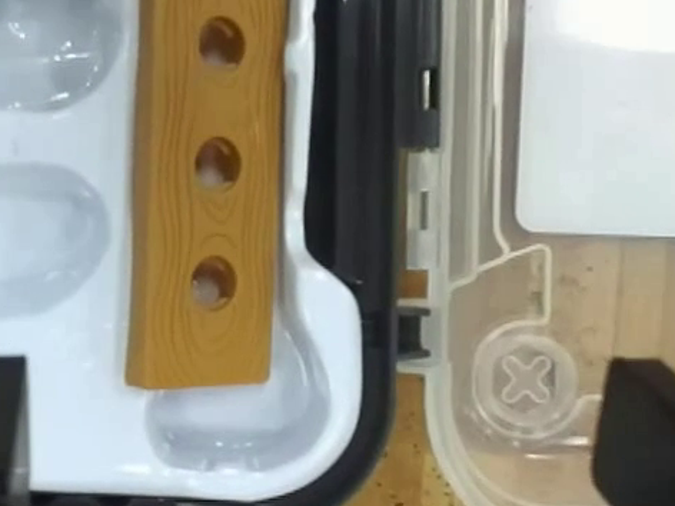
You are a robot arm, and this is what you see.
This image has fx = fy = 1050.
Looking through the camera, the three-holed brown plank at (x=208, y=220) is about 10.4in away.
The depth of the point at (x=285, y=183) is 10.8in.
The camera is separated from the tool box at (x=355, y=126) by 11.1in.
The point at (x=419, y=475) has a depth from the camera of 13.0in.
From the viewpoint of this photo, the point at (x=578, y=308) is 13.3in away.
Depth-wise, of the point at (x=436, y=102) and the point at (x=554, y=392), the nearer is the point at (x=436, y=102).
